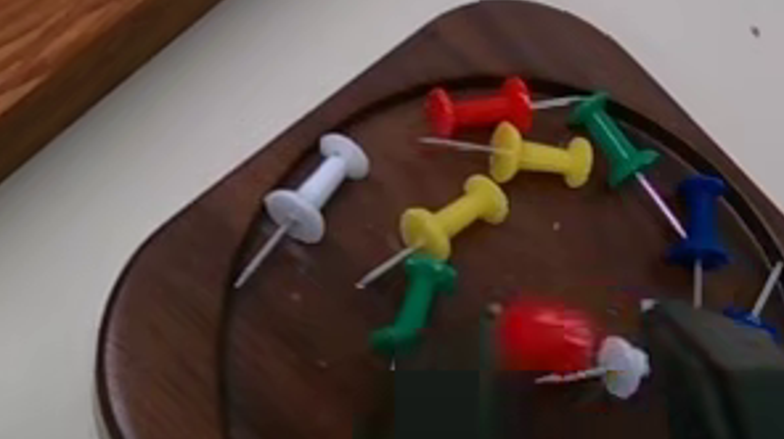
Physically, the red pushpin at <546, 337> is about 0.5 inches in length.
